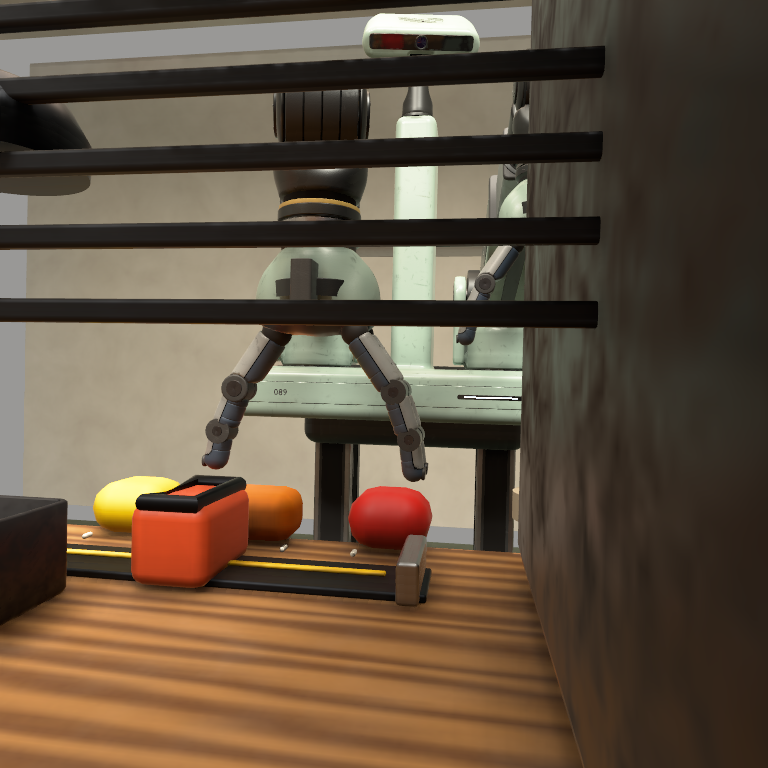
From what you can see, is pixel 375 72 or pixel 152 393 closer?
pixel 375 72

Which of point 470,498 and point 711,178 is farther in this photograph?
point 470,498

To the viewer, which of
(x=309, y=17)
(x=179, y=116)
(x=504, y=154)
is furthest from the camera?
(x=179, y=116)

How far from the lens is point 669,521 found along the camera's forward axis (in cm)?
10.8

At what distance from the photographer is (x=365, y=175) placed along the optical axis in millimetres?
418

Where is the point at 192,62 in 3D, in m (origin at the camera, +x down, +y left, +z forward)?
(-2.277, 1.357, 4.177)

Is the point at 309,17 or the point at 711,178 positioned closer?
the point at 711,178

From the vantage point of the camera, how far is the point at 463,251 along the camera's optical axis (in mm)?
1287

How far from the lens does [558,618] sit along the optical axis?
9.07 inches

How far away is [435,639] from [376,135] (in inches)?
161.39

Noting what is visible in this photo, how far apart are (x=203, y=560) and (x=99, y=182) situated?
4.638m

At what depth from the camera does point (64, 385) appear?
4337 mm

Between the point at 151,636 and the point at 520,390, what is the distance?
29.03 inches

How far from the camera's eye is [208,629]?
1.086 ft

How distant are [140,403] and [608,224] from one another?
4.480 metres

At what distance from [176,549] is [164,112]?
179.91 inches

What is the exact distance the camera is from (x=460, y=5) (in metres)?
3.483

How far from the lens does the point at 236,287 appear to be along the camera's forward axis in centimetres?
414.4

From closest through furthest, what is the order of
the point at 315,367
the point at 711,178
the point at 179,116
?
the point at 711,178 → the point at 315,367 → the point at 179,116

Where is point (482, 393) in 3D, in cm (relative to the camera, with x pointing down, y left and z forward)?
(1.6, -16.1, 96.7)

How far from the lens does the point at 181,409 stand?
420.9 centimetres

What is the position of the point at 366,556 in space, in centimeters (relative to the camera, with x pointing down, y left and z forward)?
(13.8, 1.4, 47.2)

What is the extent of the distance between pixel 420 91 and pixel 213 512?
1006 millimetres
